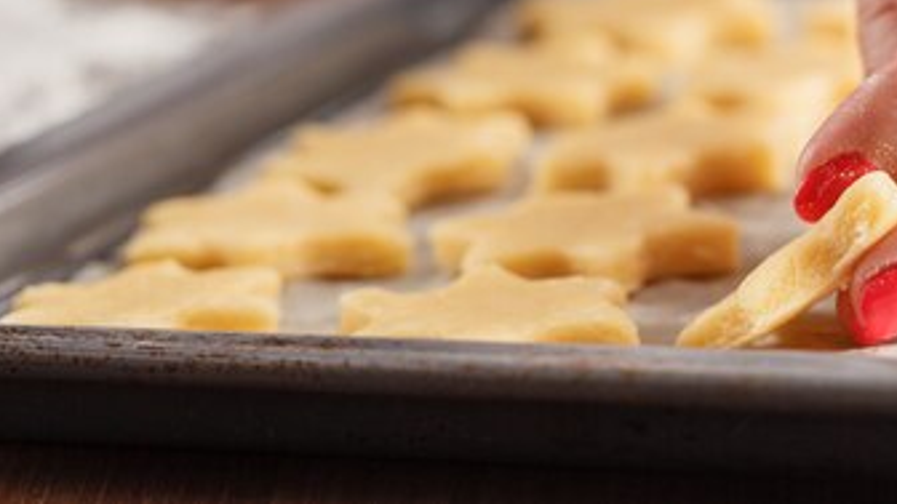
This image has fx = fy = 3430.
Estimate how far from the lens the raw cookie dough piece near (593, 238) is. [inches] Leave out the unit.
29.0
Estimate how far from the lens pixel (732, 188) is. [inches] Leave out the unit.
31.3
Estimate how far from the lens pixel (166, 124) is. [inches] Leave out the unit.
31.9
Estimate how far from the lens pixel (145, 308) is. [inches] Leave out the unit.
27.4
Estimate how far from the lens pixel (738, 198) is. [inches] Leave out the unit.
31.2
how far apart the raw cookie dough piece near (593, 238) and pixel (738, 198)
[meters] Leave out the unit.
0.067
